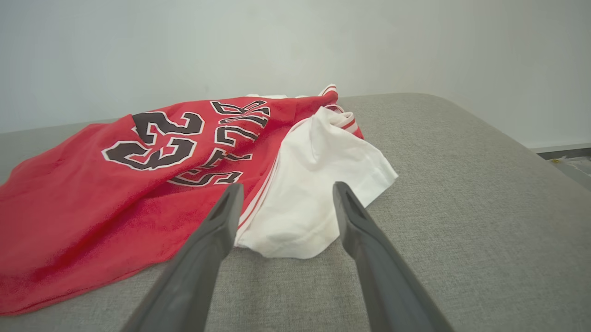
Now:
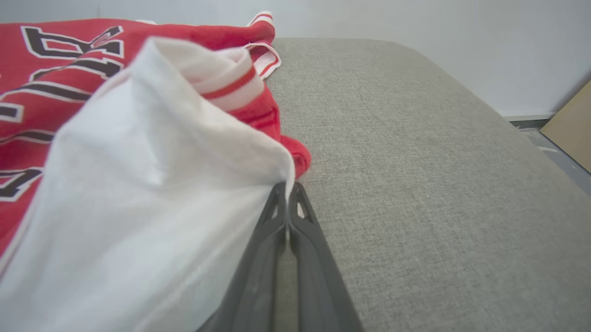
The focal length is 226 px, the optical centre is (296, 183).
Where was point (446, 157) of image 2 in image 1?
[464, 165]
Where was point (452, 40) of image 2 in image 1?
[477, 86]
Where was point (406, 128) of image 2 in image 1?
[435, 149]
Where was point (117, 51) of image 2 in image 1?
[267, 113]
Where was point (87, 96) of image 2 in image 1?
[255, 135]
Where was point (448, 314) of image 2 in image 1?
[466, 238]
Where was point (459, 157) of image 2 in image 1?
[474, 165]
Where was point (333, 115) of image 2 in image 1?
[385, 143]
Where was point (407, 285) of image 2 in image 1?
[441, 224]
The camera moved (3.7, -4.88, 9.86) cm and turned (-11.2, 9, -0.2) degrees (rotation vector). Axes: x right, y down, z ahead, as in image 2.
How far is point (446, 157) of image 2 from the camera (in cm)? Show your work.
Match in image 1: (464, 165)
Lens distortion: small
With the camera's turn undone = (464, 165) rotated by (11.2, -9, 0.2) degrees = (419, 124)
Shift in y = 124 - 157 = -33 px
Pixels from centre = 124 - 183 = -59 px
Depth = (focal length * move down - pixels from centre * move ahead) / shift = (226 * (-4.88) - (-59) * 9.86) / (-33) = (-1102.88 - (-581.74)) / (-33) = -521.14 / (-33) = 15.8 cm
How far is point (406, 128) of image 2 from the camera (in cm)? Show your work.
Match in image 1: (435, 149)
Lens distortion: small
With the camera's turn undone = (435, 149) rotated by (11.2, -9, 0.2) degrees = (395, 107)
Shift in y = 107 - 128 = -21 px
Pixels from centre = 107 - 183 = -76 px
Depth = (focal length * move down - pixels from centre * move ahead) / shift = (226 * (-4.88) - (-76) * 9.86) / (-21) = (-1102.88 - (-749.36)) / (-21) = -353.52 / (-21) = 16.8 cm
